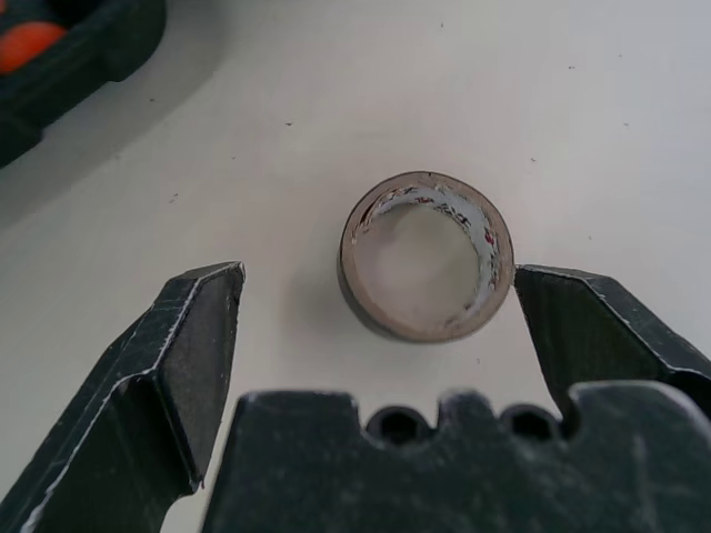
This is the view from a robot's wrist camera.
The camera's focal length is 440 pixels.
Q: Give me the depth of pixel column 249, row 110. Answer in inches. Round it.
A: 6
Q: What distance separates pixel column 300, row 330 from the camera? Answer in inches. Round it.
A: 5
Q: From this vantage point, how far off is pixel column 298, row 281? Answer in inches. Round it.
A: 5
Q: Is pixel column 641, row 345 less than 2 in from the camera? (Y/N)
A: N.
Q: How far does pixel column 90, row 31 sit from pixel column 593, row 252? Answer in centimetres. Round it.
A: 17
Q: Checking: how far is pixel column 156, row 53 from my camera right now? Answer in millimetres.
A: 157
